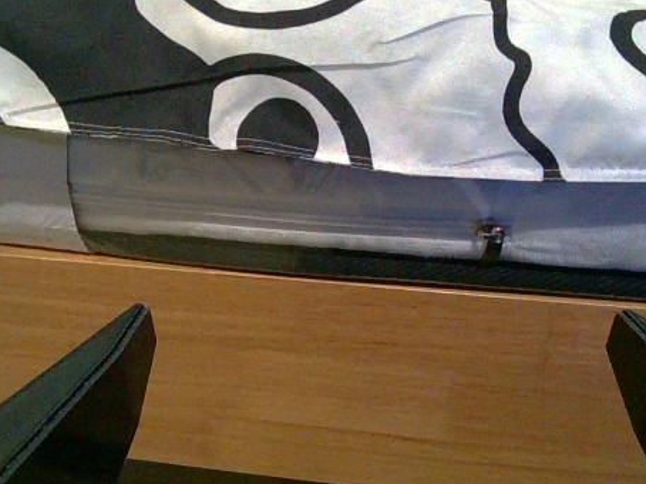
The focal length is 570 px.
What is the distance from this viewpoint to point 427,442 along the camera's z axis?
1.103ft

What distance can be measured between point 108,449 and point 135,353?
1.4 centimetres

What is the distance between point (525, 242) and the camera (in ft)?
0.855

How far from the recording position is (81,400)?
7.6 cm

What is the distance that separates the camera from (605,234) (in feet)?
0.826

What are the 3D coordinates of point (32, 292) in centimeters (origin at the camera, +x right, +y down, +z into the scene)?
(-15.7, 2.7, 30.7)

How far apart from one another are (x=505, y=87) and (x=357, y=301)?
12.1 centimetres

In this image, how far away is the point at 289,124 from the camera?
0.240 m

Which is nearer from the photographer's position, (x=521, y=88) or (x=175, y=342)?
(x=521, y=88)

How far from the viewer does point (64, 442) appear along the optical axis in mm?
73

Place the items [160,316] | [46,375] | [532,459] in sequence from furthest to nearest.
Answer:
[532,459] → [160,316] → [46,375]

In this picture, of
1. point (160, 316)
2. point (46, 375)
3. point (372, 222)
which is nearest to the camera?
point (46, 375)

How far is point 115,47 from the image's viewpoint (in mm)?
245

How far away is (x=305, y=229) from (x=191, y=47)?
0.317 ft

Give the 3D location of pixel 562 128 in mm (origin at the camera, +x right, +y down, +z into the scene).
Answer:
(97, -46, 226)

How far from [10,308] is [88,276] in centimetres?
5.6

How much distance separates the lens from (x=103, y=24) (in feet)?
0.810

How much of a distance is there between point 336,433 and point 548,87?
8.88 inches

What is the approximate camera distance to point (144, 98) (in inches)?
9.65

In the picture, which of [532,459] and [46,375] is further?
[532,459]

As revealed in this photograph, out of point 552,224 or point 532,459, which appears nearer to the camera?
point 552,224

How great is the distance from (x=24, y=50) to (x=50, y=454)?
0.234 m

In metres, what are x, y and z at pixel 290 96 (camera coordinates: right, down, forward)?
(-0.014, -0.062, 0.239)
